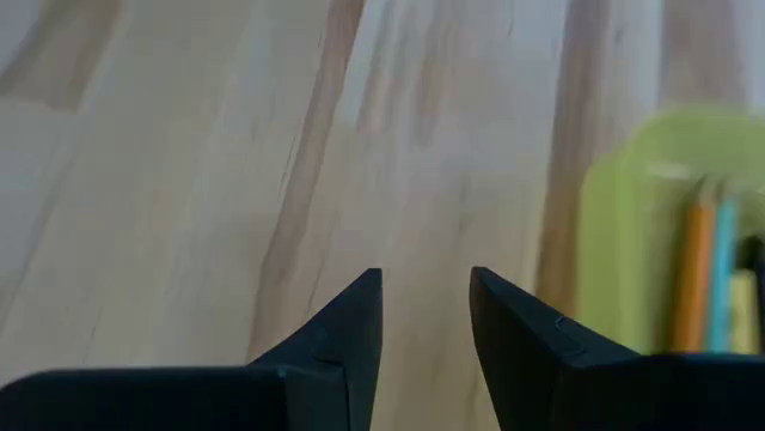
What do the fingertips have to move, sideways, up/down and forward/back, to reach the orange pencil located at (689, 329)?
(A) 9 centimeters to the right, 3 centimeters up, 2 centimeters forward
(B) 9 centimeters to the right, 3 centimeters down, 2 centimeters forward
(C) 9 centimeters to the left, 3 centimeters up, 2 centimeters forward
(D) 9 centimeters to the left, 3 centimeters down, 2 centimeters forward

B

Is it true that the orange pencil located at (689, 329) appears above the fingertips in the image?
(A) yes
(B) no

B

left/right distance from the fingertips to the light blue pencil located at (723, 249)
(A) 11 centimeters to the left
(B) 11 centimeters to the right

B

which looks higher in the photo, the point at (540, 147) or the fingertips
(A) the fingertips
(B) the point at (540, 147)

B

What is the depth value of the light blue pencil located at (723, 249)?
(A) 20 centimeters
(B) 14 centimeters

B

